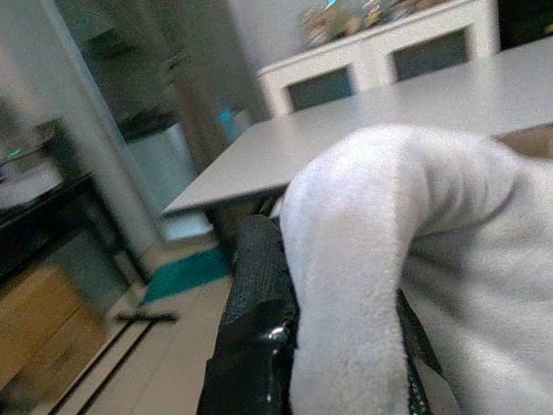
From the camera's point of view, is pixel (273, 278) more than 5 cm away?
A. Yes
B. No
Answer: A. Yes
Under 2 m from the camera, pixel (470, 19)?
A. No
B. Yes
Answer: B. Yes
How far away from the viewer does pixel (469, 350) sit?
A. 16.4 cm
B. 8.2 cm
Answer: B. 8.2 cm
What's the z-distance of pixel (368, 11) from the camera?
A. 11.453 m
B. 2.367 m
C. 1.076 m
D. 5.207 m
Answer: C. 1.076 m
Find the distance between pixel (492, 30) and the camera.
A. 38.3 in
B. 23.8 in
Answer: A. 38.3 in
